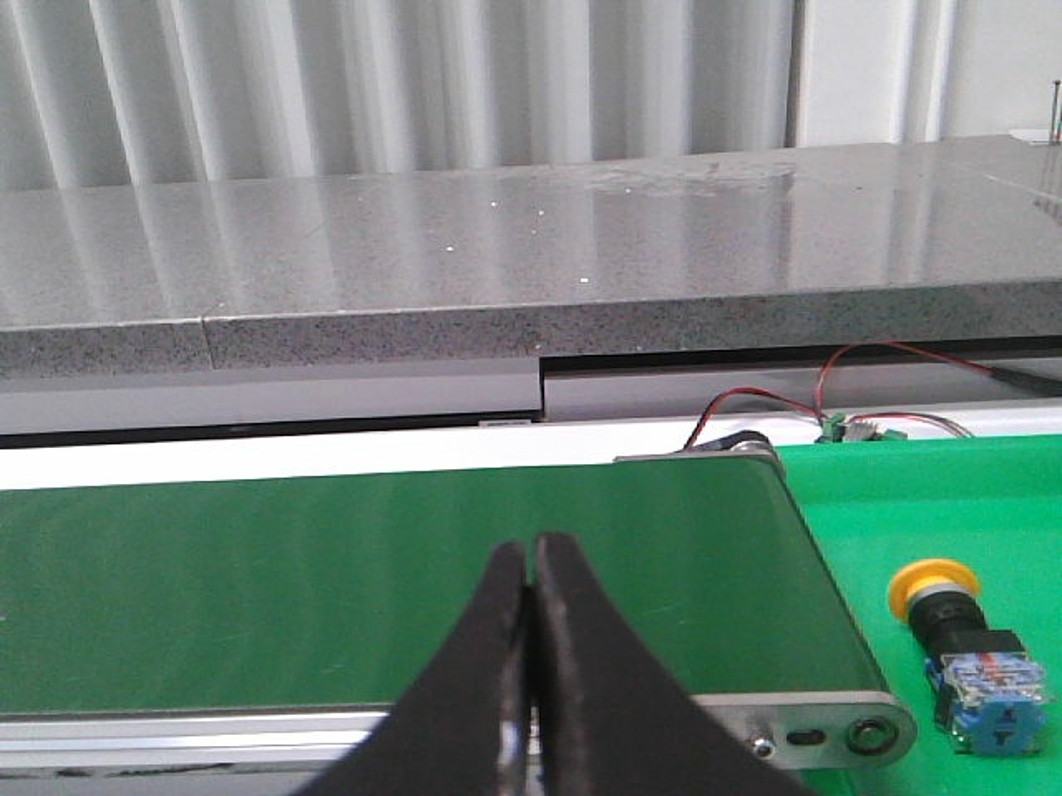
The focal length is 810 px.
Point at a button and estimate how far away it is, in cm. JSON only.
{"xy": [966, 639], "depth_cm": 32.5}
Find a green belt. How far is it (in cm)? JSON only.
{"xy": [332, 564], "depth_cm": 33.3}
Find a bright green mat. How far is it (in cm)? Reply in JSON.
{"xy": [963, 498], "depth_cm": 46.0}
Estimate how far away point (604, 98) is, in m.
0.971
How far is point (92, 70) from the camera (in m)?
1.005
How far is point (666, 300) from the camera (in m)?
0.536
